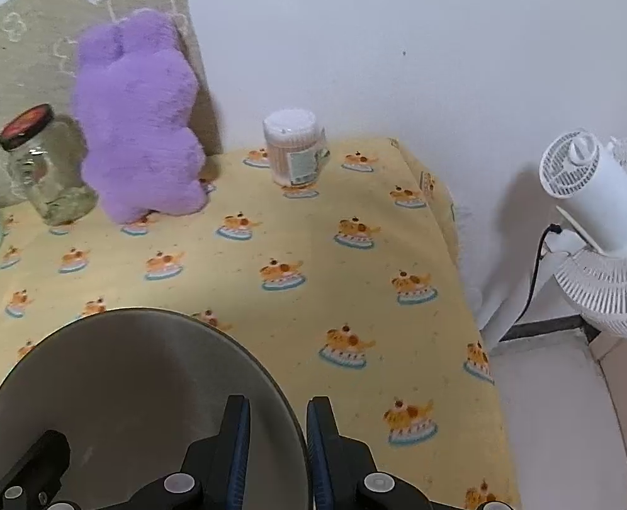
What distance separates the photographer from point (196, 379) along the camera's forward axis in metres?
0.131

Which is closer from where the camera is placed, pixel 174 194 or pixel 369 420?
pixel 369 420

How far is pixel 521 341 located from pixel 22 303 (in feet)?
4.045

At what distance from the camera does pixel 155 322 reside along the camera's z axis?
129mm

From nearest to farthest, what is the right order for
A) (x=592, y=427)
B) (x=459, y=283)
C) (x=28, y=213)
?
(x=459, y=283), (x=28, y=213), (x=592, y=427)

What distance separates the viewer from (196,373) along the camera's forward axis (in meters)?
0.130

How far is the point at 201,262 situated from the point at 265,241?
0.210 ft

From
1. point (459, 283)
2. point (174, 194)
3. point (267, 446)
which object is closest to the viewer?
point (267, 446)

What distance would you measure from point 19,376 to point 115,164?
10.92 inches

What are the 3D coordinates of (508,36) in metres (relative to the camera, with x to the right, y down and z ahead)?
(0.245, -0.279, 0.384)

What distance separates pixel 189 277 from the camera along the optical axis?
34.5cm

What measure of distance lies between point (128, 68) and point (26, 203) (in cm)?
28.7

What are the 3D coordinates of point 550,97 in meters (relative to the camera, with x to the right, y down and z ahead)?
(0.341, -0.237, 0.449)

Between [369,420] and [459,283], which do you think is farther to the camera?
[459,283]

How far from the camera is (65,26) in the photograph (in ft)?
1.007

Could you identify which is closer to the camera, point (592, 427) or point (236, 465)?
point (236, 465)

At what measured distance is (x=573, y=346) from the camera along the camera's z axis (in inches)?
41.16

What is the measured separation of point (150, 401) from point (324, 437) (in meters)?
0.084

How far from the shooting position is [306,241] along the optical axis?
1.204 ft

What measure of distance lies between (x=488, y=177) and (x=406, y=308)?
0.356 metres

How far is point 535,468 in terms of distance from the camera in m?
0.826

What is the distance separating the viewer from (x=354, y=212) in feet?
1.275

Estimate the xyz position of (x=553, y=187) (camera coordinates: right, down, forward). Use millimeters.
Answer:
(281, -87, 389)
